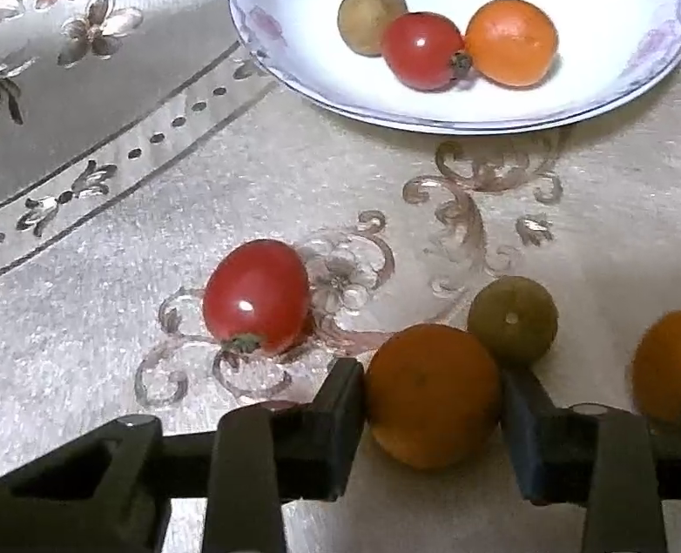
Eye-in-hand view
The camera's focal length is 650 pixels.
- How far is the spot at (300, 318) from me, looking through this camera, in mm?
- 179 mm from the camera.
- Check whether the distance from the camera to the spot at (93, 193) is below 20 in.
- Yep
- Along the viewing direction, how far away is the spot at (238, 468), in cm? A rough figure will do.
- The spot at (238, 468) sits about 9 cm away.
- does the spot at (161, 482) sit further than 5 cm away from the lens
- Yep
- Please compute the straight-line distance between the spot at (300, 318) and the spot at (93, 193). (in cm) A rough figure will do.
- 10 cm or so.
